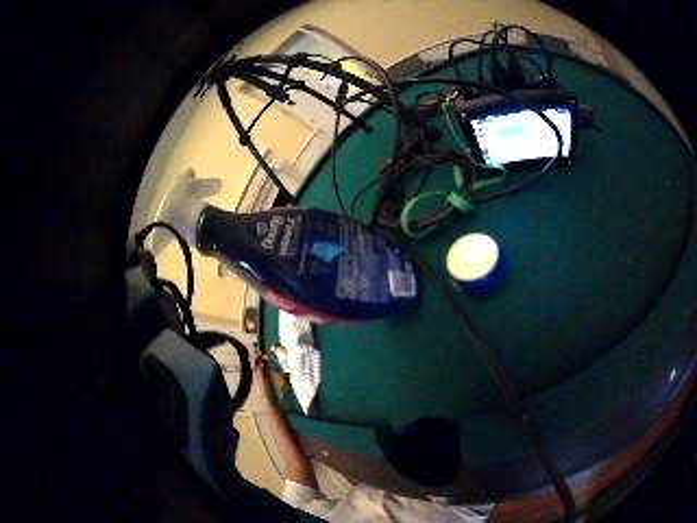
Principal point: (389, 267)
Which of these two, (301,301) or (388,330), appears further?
(388,330)

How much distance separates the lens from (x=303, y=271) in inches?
4.32

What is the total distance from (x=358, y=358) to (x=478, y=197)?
0.311 metres

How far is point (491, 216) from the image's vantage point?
177mm

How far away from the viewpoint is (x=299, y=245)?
0.360ft

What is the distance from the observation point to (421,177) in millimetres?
272

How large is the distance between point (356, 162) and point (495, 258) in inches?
22.53

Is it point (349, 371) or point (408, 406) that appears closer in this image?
point (408, 406)

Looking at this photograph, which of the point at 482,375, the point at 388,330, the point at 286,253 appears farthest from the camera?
the point at 388,330

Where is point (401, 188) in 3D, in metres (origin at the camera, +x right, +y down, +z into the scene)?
(0.023, -0.154, 0.303)

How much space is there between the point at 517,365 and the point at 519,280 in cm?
8.6

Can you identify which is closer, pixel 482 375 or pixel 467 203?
pixel 482 375

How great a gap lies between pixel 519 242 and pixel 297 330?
0.438 m

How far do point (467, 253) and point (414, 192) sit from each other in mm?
183

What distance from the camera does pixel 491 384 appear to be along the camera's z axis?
5.01 inches

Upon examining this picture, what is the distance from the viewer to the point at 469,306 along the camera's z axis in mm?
170

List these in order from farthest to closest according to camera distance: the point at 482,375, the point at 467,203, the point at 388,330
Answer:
the point at 388,330
the point at 467,203
the point at 482,375

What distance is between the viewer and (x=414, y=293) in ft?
0.673

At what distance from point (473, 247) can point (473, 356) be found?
4.57 inches

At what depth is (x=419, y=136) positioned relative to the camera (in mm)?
281

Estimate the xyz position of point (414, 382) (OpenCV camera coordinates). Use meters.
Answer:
(0.032, 0.150, 0.185)

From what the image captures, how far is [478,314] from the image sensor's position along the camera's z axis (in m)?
0.161

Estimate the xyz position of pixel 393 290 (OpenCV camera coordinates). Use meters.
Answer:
(0.003, 0.025, 0.174)
